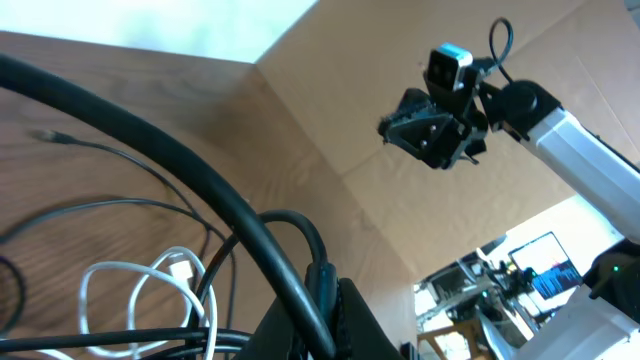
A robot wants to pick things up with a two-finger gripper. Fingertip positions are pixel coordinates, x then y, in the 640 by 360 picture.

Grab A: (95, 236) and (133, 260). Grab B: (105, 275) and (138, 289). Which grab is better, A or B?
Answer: B

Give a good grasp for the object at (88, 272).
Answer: [[108, 297], [128, 253]]

